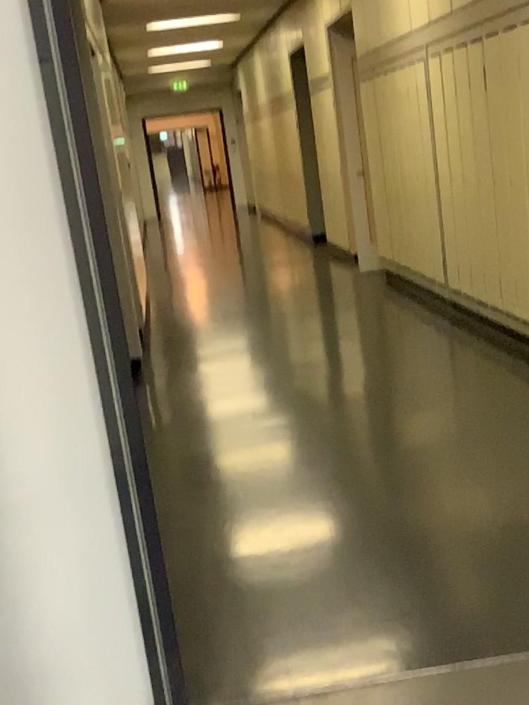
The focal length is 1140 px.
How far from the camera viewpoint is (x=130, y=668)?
8.95 feet

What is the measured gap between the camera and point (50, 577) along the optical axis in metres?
2.68

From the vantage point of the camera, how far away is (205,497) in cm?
475

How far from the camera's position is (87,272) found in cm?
253

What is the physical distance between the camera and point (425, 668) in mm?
2931

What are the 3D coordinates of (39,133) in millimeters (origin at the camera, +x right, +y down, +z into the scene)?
(-477, -462, 2481)

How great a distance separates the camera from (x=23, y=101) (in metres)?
2.49

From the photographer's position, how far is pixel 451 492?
14.4ft

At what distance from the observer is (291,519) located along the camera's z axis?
14.3ft

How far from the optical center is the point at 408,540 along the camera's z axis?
3933 mm

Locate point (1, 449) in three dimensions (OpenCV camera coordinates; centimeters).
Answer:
(-60, 22, 261)
